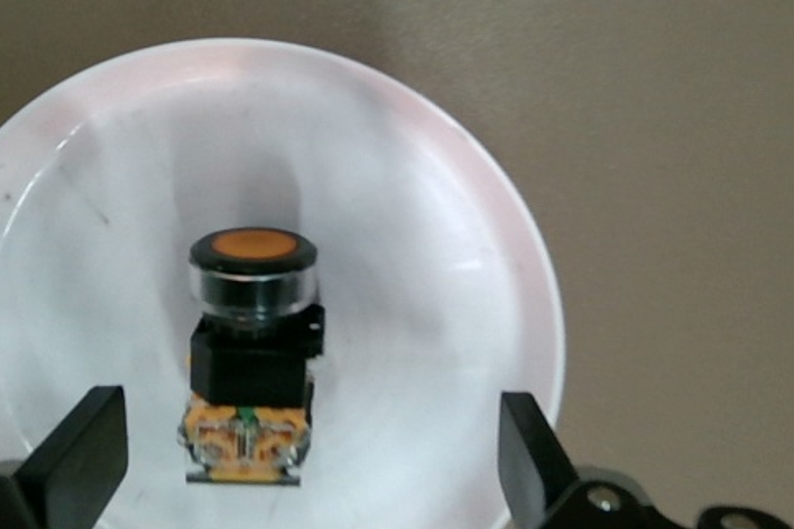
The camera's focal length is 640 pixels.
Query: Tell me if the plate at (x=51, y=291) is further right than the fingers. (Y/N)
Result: N
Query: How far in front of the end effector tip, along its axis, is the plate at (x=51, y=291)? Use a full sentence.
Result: Counting only the direction the gripper points, the plate at (x=51, y=291) is ahead of the jaw tips by 2.7 centimeters.
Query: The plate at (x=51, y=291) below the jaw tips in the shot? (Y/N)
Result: N.
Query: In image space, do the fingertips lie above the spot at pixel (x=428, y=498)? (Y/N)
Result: Y.
